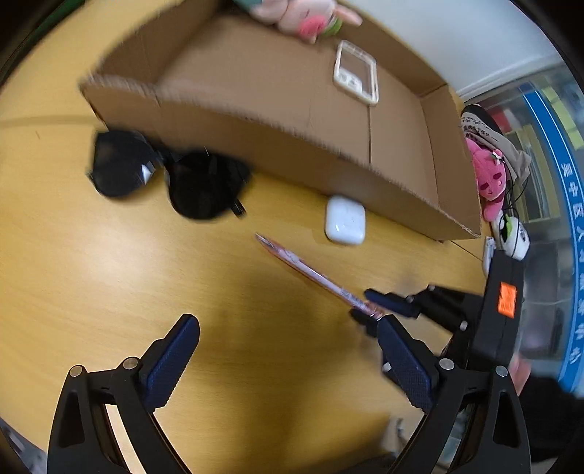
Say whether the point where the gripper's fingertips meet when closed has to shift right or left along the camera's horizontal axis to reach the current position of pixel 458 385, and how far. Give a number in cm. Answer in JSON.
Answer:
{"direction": "right", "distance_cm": 5.8}

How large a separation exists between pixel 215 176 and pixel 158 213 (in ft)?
0.174

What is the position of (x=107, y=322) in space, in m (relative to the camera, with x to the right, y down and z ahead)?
(-0.141, 0.056, 0.125)

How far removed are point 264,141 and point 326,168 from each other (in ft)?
0.163

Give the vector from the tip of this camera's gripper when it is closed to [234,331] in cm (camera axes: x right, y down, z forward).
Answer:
(-4.4, 3.0, 3.8)

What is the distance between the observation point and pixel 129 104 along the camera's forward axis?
79 millimetres

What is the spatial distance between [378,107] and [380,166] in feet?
0.376

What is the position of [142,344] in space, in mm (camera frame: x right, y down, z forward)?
(-113, 72, 136)

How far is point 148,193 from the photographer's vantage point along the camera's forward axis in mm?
148

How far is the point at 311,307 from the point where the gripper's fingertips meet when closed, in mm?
73

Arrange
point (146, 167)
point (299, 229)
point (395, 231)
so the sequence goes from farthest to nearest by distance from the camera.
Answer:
point (395, 231) → point (299, 229) → point (146, 167)

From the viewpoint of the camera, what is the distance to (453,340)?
146 millimetres

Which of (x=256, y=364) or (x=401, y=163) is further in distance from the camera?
(x=401, y=163)

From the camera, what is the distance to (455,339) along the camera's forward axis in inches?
5.71

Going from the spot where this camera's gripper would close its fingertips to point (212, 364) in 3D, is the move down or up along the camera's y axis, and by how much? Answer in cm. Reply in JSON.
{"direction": "down", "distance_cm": 5.7}

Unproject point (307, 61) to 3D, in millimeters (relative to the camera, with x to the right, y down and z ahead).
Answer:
(25, -254, 218)

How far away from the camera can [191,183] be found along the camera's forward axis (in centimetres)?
15.2

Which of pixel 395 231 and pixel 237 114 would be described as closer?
pixel 237 114

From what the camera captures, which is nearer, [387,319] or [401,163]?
[387,319]

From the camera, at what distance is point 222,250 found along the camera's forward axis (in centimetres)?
17.1

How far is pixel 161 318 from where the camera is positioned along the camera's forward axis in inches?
5.73

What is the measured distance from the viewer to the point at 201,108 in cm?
8.9

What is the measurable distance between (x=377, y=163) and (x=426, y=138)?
19.8 centimetres

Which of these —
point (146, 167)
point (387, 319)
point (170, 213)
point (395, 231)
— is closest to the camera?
point (387, 319)

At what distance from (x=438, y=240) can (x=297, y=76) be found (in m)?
0.304

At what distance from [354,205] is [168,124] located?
17.2 cm

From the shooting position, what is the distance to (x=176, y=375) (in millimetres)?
77
